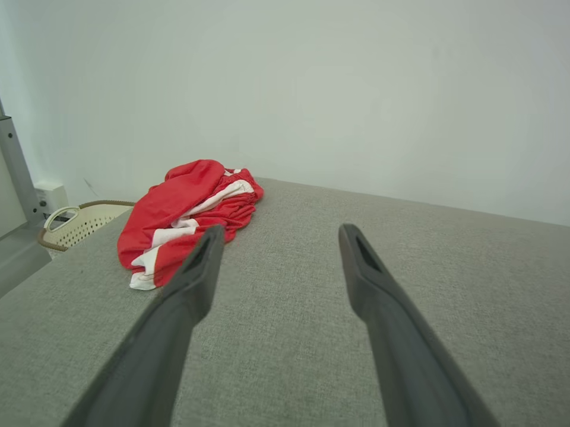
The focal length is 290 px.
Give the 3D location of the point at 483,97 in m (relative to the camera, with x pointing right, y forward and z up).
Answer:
(0.373, 0.541, 0.219)

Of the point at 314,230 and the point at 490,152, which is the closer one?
the point at 314,230

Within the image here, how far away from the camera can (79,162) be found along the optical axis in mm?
761

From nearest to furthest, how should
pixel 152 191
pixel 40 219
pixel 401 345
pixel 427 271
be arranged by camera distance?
1. pixel 401 345
2. pixel 427 271
3. pixel 152 191
4. pixel 40 219

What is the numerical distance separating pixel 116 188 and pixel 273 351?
737 millimetres

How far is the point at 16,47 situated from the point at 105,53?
27.0 centimetres

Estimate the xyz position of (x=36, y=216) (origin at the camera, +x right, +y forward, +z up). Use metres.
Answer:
(-0.697, 0.771, -0.010)

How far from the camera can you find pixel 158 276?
10.07 inches

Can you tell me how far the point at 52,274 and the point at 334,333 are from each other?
27.6 centimetres

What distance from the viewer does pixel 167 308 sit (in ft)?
0.23

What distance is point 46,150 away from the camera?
766 mm

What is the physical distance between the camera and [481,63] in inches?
20.45

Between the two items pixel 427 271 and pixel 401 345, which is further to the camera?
pixel 427 271

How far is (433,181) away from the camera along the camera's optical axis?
62.1cm

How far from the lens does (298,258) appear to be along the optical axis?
0.30m

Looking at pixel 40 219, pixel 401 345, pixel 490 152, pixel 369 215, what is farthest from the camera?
pixel 40 219

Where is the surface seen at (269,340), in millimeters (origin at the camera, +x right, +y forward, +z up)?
(-12, 222, -96)

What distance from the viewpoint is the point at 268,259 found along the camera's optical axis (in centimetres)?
29.8

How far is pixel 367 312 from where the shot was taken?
80 mm

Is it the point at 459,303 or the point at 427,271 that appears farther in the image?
the point at 427,271

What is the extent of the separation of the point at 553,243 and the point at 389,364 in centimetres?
45.4

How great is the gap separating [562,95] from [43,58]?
1.13m

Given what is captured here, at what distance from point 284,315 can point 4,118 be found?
34.26 inches
